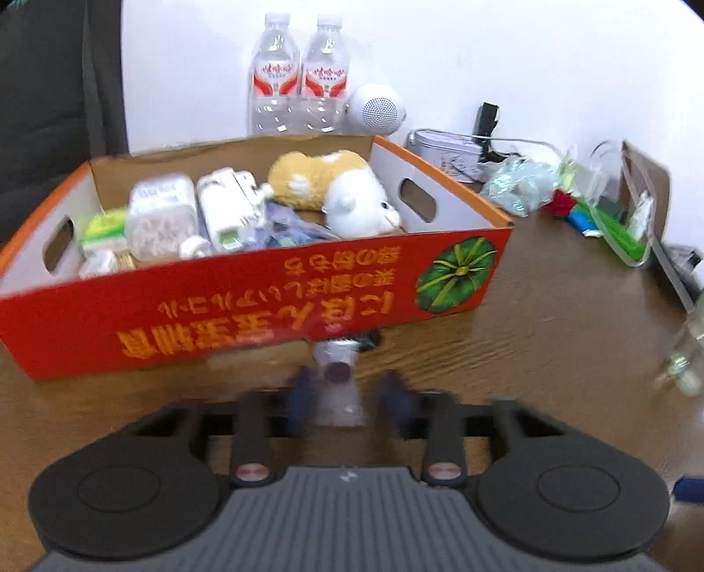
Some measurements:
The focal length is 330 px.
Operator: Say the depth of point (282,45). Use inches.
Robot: about 12.2 in
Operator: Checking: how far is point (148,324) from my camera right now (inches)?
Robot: about 5.5 in
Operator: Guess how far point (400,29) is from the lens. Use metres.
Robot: about 0.358 m
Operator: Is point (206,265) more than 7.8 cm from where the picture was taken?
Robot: yes
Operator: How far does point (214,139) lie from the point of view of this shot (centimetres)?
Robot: about 39.1 cm
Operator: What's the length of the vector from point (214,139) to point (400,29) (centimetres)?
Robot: about 31.2 cm
